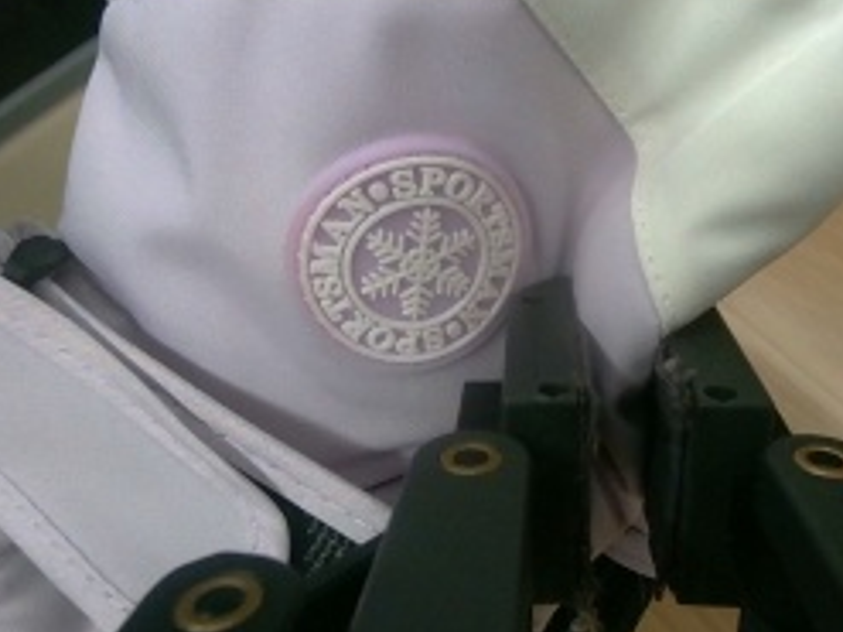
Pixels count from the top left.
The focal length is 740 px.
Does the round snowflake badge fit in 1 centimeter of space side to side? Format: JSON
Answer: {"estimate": false}
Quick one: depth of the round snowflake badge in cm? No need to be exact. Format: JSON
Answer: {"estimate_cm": 8}
